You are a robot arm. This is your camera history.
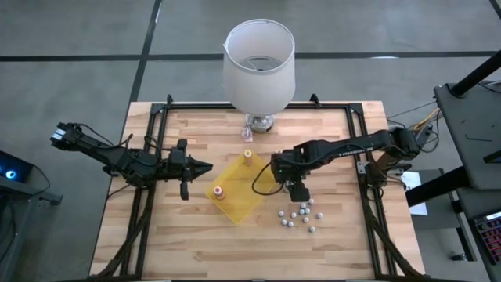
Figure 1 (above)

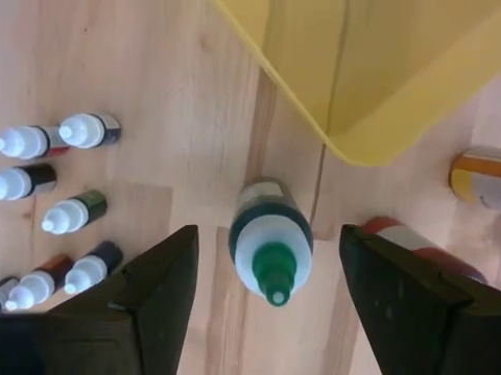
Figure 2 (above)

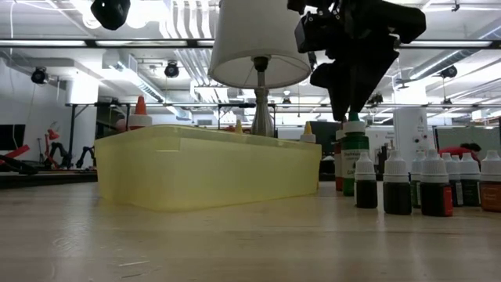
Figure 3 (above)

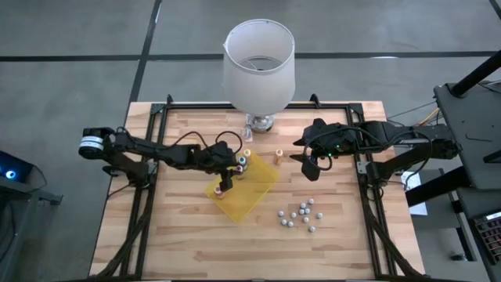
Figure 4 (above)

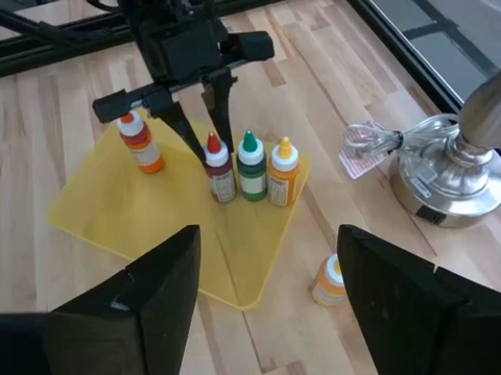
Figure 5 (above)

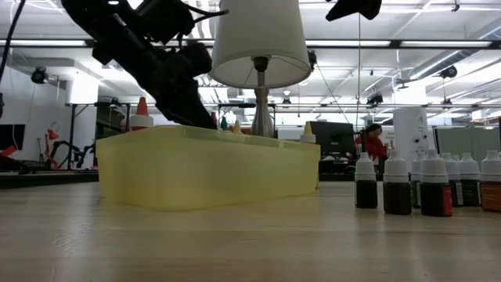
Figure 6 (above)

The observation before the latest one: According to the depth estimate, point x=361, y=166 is 41.7 cm from the camera.
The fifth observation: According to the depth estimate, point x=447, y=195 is 38.9 cm from the camera.
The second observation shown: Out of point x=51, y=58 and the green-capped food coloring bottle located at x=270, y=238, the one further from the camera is point x=51, y=58.
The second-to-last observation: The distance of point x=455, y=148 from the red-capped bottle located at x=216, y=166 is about 25.9 cm.
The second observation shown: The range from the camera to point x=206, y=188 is 21.2 cm.
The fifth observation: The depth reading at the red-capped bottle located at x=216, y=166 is 36.3 cm.
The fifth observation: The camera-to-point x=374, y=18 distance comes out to 57.7 cm.
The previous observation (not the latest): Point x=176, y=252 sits 8.3 cm from the camera.
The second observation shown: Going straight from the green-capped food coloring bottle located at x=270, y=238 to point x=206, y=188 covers 9.9 cm.
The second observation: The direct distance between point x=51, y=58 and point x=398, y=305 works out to 22.2 cm.
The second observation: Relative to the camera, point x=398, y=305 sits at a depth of 7.9 cm.
